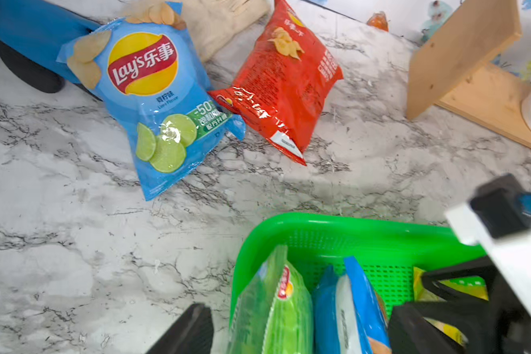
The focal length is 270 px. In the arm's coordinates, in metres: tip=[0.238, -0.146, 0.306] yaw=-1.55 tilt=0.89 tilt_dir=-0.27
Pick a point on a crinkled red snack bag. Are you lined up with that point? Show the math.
Crinkled red snack bag: at (289, 73)
Spot straight below the gripper: (248, 296)
Offset right in the image ≈ 0.056 m
Offset up in the image ≈ 0.264 m
Image right, in the arm's axes = (cos(yaw), sin(yaw)) = (cos(-1.55), sin(-1.55)) = (0.021, -1.000)
Image up, in the arm's axes = (-sin(yaw), cos(yaw)) = (1.000, 0.021)
Move = offset right × image right + offset up × image up = 0.056 × (0.021, -1.000) + 0.264 × (1.000, 0.021) = (0.265, -0.050) m
Goal = tip + move = (0.238, -0.146) + (0.265, -0.050) = (0.503, -0.196) m
Length of the move = √(0.265² + (-0.050)²) = 0.270 m
Lined up (within 0.02 m)? 0.270 ≥ 0.02, so no
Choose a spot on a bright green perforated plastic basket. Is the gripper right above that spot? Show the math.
Bright green perforated plastic basket: at (390, 247)
Spot straight below the gripper: (248, 296)
Offset right in the image ≈ 0.220 m
Offset up in the image ≈ 0.048 m
Image right, in the arm's axes = (cos(yaw), sin(yaw)) = (cos(-1.55), sin(-1.55)) = (0.021, -1.000)
Image up, in the arm's axes = (-sin(yaw), cos(yaw)) = (1.000, 0.021)
Move = offset right × image right + offset up × image up = 0.220 × (0.021, -1.000) + 0.048 × (1.000, 0.021) = (0.053, -0.219) m
Goal = tip + move = (0.238, -0.146) + (0.053, -0.219) = (0.291, -0.365) m
Length of the move = √(0.053² + (-0.219)²) = 0.225 m
Lined up (within 0.02 m)? 0.225 ≥ 0.02, so no
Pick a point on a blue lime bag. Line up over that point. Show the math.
Blue lime bag: at (153, 85)
Spot straight below the gripper: (248, 296)
Offset right in the image ≈ -0.108 m
Offset up in the image ≈ 0.206 m
Image right, in the arm's axes = (cos(yaw), sin(yaw)) = (cos(-1.55), sin(-1.55)) = (0.021, -1.000)
Image up, in the arm's axes = (-sin(yaw), cos(yaw)) = (1.000, 0.021)
Move = offset right × image right + offset up × image up = -0.108 × (0.021, -1.000) + 0.206 × (1.000, 0.021) = (0.204, 0.112) m
Goal = tip + move = (0.238, -0.146) + (0.204, 0.112) = (0.442, -0.034) m
Length of the move = √(0.204² + 0.112²) = 0.233 m
Already lined up (within 0.02 m)? 0.233 ≥ 0.02, so no
